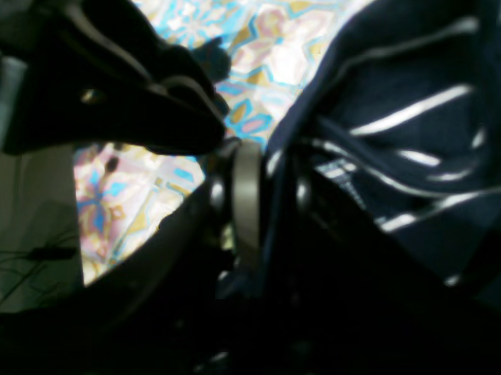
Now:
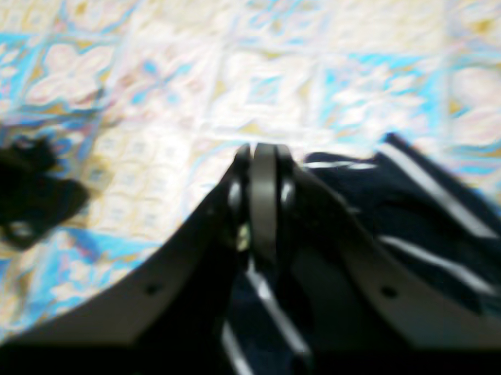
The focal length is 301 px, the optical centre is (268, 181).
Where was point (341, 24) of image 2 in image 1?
out of view
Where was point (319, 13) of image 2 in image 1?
out of view
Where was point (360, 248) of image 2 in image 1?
on the gripper
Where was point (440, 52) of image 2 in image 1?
out of view
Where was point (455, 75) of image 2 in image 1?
out of view
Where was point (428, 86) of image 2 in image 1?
out of view
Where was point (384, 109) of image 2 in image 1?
out of view
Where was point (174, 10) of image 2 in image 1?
out of view
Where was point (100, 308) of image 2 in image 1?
on the gripper
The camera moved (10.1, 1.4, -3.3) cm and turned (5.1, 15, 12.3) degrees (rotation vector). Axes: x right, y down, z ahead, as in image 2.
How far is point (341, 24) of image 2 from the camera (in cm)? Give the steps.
Match in image 1: out of view, so can't triangulate
Estimated depth ≈ 24.7 cm
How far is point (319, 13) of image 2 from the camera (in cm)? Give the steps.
Match in image 1: out of view, so can't triangulate
Estimated depth ≈ 25.2 cm
